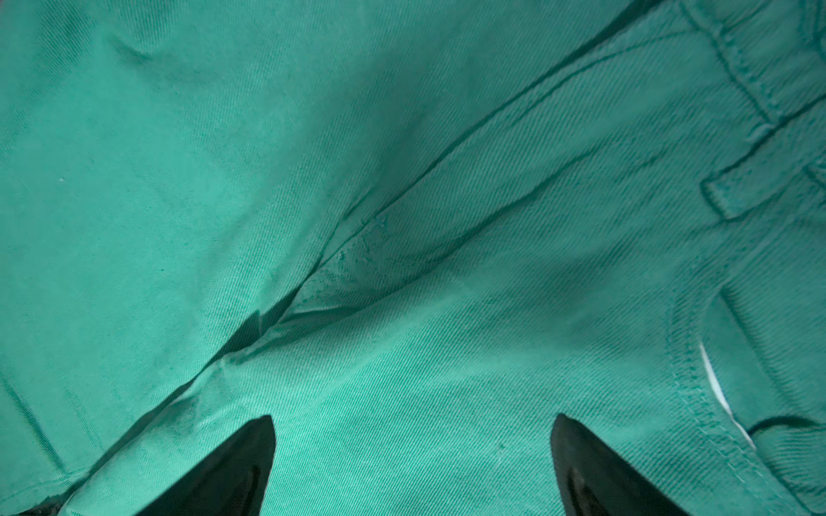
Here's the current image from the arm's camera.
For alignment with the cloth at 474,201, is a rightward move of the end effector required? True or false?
true
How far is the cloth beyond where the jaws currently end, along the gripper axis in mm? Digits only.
60
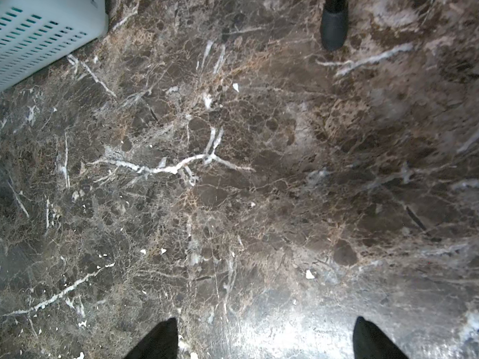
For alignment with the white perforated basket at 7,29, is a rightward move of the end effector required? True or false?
false
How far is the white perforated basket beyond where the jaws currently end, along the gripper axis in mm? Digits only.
210
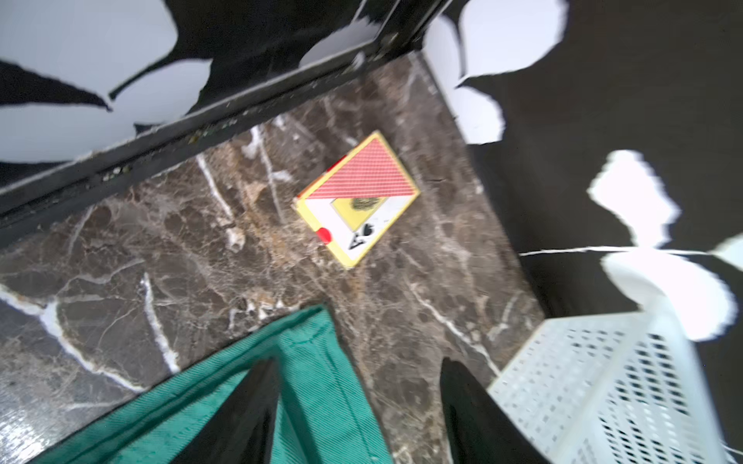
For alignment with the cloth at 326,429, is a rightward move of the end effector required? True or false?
false
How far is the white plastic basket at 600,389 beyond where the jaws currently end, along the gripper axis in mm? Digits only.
53
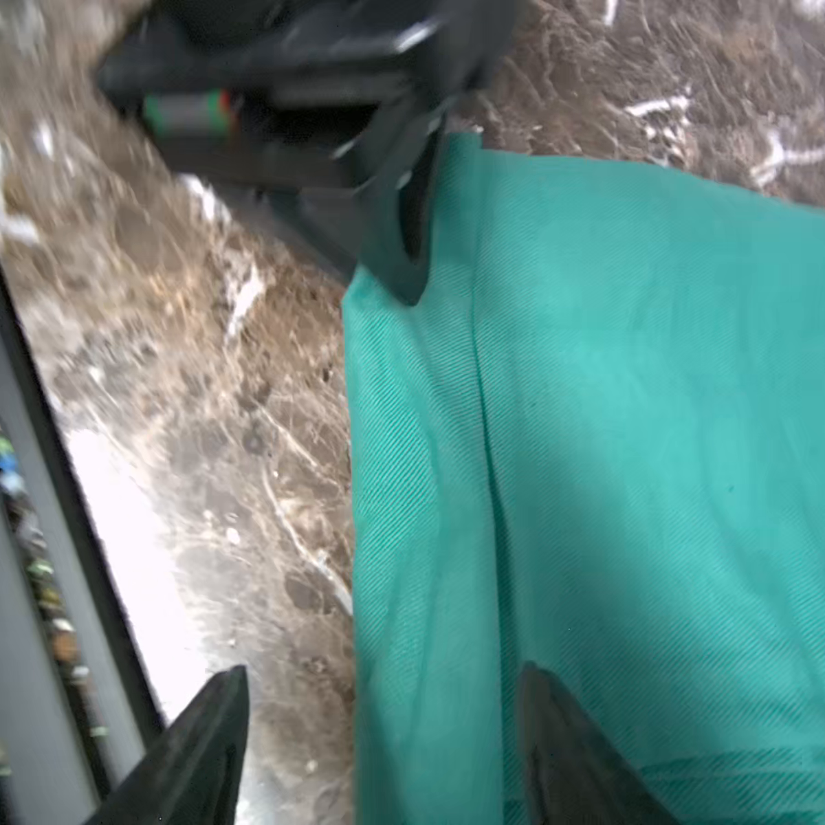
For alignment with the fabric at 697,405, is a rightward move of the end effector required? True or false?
true
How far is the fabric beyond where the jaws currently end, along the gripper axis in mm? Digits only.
108
